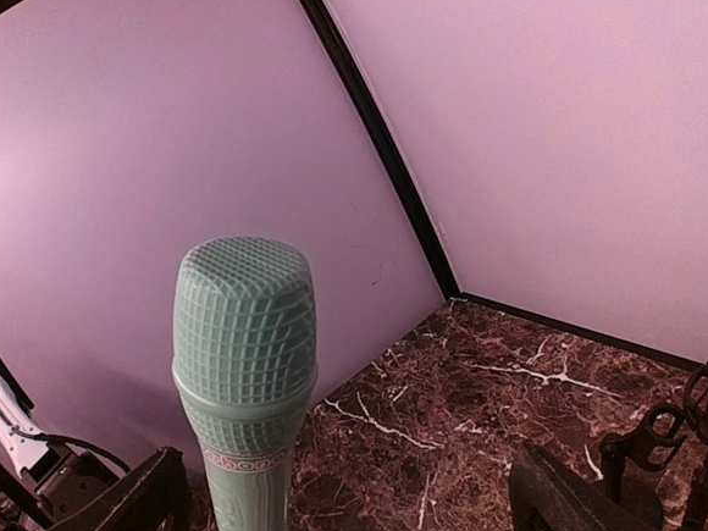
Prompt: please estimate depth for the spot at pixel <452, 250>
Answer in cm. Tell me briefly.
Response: Roughly 85.8 centimetres.

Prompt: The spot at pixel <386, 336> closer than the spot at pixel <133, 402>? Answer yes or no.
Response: no

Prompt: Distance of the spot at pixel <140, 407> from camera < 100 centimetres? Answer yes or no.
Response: yes

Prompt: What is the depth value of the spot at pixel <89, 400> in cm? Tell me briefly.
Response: 62.3 centimetres, roughly.

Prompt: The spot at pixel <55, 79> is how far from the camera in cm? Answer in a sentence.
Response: It's 52.7 centimetres away.

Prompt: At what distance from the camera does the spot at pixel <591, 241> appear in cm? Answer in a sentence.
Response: It's about 52.4 centimetres away.

